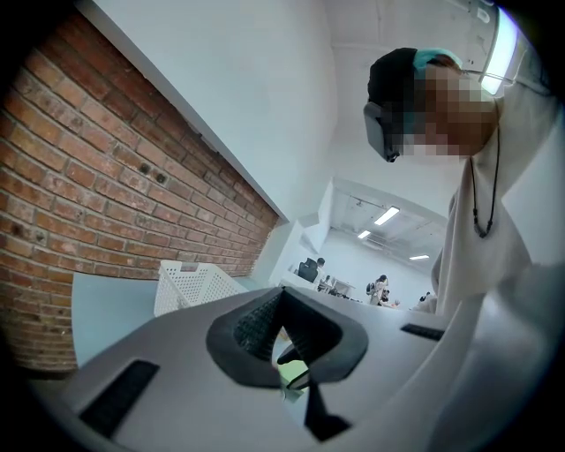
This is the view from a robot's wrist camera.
Prompt: From where this photo was taken, how far away is the spot at pixel (256, 252)? Report lengths in metres.
Response: 1.30

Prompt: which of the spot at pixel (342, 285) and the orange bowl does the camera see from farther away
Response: not in view

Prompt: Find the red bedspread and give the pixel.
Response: no red bedspread in this image

